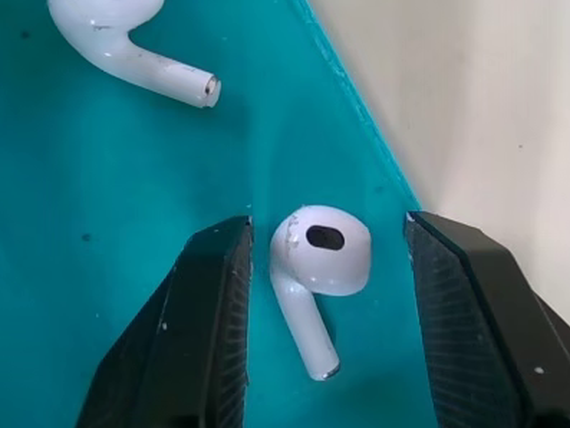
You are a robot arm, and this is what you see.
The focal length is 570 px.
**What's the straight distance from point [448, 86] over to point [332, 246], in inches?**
1.6

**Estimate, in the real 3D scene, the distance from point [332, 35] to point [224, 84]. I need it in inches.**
0.9

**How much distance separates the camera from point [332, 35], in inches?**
4.3

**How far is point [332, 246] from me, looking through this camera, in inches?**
4.1

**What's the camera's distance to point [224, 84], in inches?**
4.1

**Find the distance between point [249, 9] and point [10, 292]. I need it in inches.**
2.7

